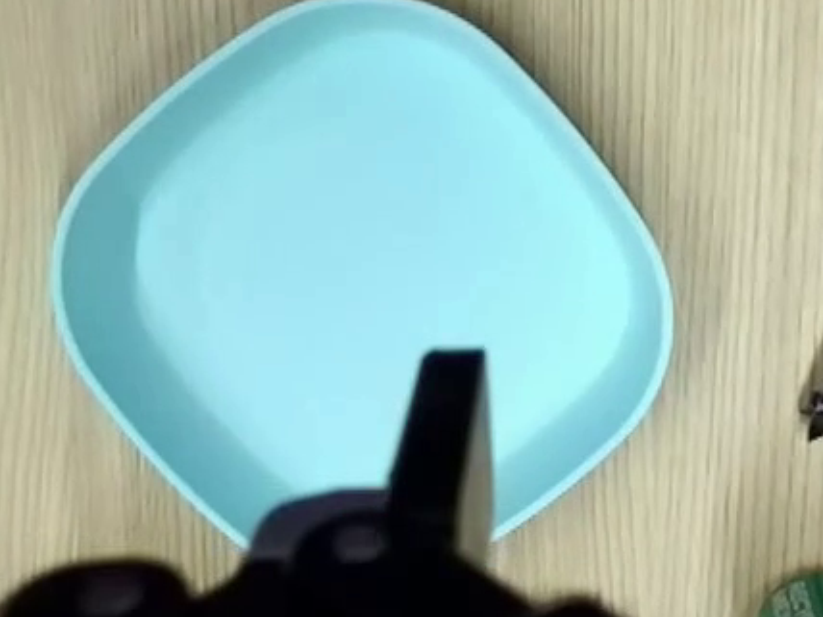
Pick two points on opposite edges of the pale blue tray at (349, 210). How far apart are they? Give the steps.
Real size ≈ 18.4 cm
Edge pixels: (154, 461), (569, 125)
Apparent size = √((569 - 154)² + (461 - 125)²) = 534 px
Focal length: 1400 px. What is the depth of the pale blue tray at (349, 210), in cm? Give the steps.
Distance = focal length × real size / apparent size = 1400 × 18.4 / 534 = 48.2 cm
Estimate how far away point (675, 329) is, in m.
0.499
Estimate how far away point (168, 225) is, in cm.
49.0
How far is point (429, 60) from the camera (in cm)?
47.5
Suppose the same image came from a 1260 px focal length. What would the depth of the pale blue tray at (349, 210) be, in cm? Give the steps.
Distance = focal length × real size / apparent size = 1260 × 18.4 / 534 = 43.4 cm
